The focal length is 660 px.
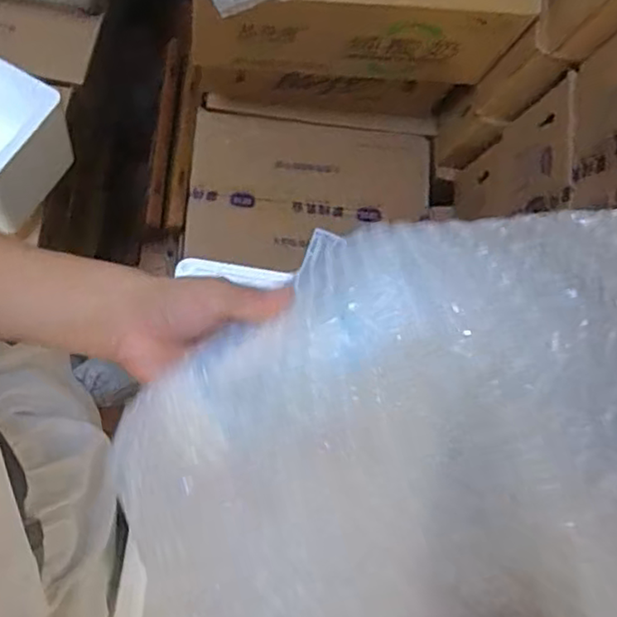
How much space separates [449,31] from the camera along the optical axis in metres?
0.805

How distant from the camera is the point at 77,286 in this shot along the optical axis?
0.385 m

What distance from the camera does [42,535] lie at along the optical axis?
399 mm

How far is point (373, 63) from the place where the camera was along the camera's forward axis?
86.8 centimetres

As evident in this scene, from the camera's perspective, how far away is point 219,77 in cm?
101.8

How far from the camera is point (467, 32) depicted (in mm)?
808

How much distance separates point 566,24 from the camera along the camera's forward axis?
2.486 ft

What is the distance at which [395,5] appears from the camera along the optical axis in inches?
29.74

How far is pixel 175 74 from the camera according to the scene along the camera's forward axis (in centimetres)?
106.2
